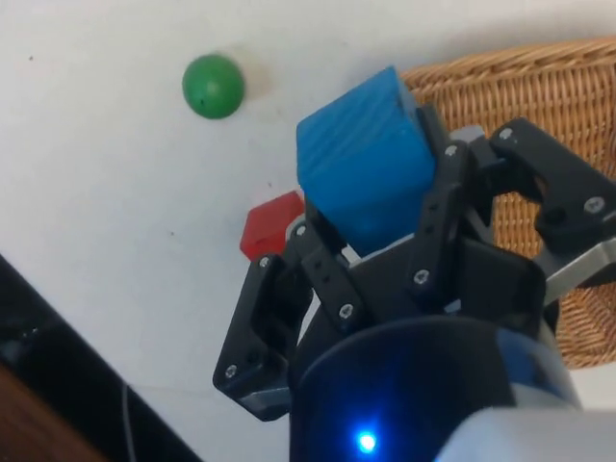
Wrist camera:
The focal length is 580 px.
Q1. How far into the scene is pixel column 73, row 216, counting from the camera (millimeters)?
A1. Looks like 544 mm.

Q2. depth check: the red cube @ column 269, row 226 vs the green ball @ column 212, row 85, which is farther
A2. I'd go with the red cube.

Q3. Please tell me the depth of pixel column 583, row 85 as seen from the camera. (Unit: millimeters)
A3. 397 mm.

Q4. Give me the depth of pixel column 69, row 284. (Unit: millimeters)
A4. Looks like 608 mm.

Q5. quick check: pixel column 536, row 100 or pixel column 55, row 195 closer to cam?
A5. Looks like pixel column 536, row 100.

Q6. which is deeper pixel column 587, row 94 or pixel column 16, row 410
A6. I'd go with pixel column 16, row 410.

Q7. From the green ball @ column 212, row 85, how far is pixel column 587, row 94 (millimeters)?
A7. I get 254 mm.

